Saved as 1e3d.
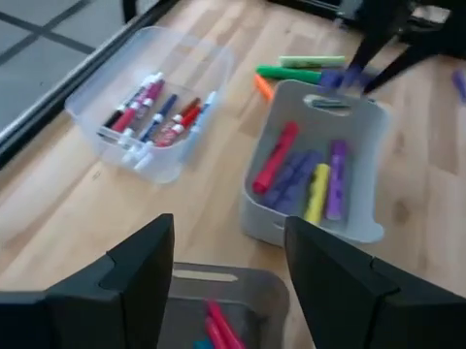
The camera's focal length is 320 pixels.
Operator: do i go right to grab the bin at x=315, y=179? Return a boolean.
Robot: true
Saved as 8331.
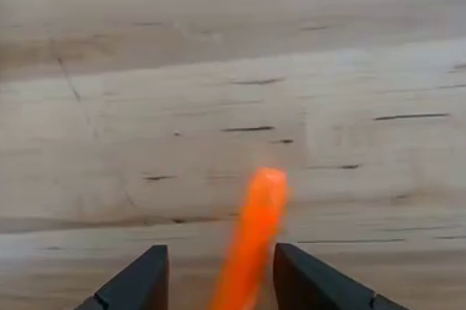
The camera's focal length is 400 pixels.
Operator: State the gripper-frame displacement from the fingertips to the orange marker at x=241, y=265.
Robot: 0.2 inches to the right, 0.2 inches down and 0.2 inches forward.
